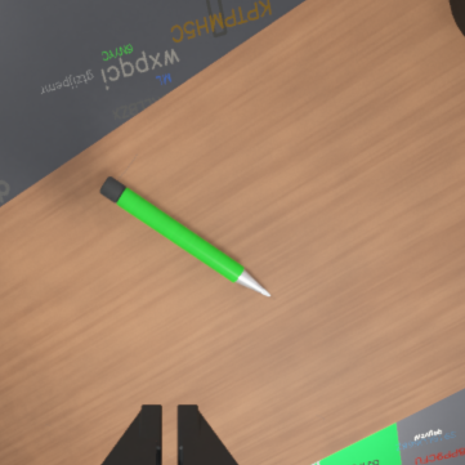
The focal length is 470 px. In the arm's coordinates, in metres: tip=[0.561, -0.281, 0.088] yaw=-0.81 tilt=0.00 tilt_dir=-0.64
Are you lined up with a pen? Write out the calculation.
Pen: pixel (178, 233)
Spot straight below the gripper: (169, 312)
Offset right in the image ≈ 0.005 m
Offset up in the image ≈ 0.044 m
Image right, in the arm's axes = (cos(yaw), sin(yaw)) = (cos(-0.81), sin(-0.81)) = (0.689, -0.724)
Image up, in the arm's axes = (-sin(yaw), cos(yaw)) = (0.724, 0.689)
Move = offset right × image right + offset up × image up = 0.005 × (0.689, -0.724) + 0.044 × (0.724, 0.689) = (0.035, 0.027) m
Goal = tip + move = (0.561, -0.281) + (0.035, 0.027) = (0.596, -0.254) m
Distance to move = √(0.035² + 0.027²) = 0.044 m
Lined up (within 0.02 m)? 0.044 ≥ 0.02, so no
